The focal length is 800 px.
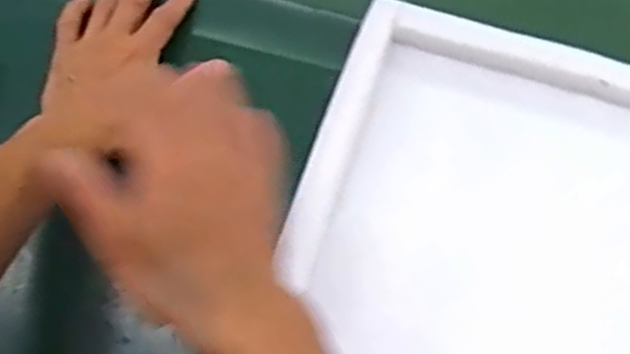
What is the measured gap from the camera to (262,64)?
0.649 metres

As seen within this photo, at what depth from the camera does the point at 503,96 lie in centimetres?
58.6

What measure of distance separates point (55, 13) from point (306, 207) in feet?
0.898

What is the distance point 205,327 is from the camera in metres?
0.362

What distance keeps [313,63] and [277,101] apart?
4.4 cm

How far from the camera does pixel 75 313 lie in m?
0.558

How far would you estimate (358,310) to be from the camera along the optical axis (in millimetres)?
523

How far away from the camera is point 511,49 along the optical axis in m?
0.588

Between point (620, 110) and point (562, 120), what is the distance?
4.1cm

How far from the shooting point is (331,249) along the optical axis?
0.539 meters

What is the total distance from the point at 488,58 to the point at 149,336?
31.2 cm

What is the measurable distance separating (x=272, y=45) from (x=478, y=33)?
0.160 meters

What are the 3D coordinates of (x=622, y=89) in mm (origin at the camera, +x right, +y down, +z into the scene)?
(218, -62, 567)

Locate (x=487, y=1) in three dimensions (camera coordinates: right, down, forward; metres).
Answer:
(0.176, -0.177, 0.829)

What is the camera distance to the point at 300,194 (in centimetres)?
54.3

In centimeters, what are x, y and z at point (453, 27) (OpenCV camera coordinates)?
(10.2, -10.9, 59.7)

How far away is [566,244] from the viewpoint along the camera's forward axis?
54.6 cm
